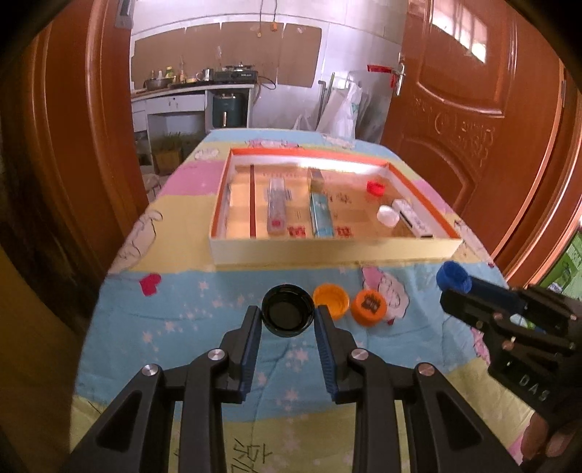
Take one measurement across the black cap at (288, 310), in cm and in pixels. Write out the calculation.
Actual size: about 3.0 cm
Edges: (288, 284), (288, 337)
Size in pixels = 337 - 284 = 53 px
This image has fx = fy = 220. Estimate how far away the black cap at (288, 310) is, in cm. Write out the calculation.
Distance = focal length * actual size / size in pixels = 220 * 3.0 / 53 = 12.5 cm
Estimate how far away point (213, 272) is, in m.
0.191
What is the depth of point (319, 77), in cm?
157.6
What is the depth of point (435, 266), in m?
0.232
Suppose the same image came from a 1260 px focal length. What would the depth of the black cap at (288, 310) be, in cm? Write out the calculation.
Distance = focal length * actual size / size in pixels = 1260 * 3.0 / 53 = 71.3 cm
